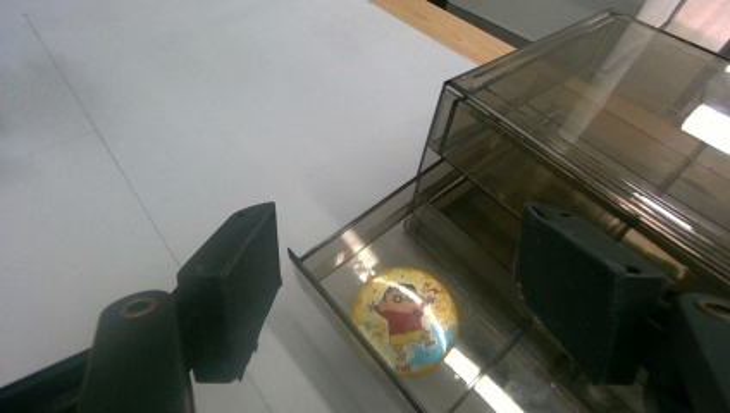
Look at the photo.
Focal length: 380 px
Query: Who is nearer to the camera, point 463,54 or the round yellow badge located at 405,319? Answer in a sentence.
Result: The round yellow badge located at 405,319 is closest.
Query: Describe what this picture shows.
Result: A gripper's two dark fingers are positioned over an open, see-through smoky drawer holding a round cartoon badge, on a white tabletop.
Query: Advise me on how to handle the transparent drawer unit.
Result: Move it gently and avoid knocking or scraping it, since clear plastic-like surfaces can scratch or crack.
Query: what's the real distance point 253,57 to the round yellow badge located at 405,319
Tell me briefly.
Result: Roughly 0.274 metres.
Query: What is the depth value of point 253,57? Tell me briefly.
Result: Looks like 0.326 metres.
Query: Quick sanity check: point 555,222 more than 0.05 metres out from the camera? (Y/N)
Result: Y
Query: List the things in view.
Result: Gripper fingers, smoky drawer unit, round cartoon badge, white tabletop
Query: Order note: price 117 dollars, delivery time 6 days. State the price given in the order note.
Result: 117 dollars
